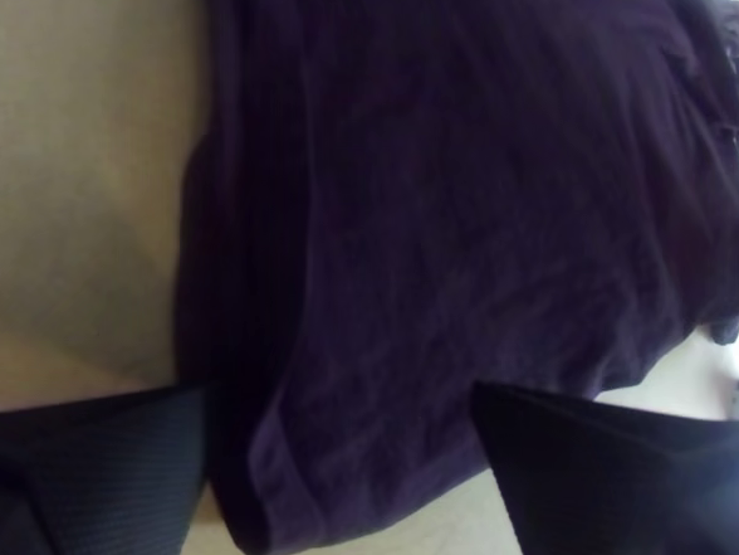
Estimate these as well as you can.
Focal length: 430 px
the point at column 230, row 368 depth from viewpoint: 4.5 inches
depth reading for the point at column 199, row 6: 4.4 inches
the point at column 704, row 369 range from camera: 12.4 inches
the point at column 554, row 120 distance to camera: 7.4 inches
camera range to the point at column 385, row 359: 5.3 inches
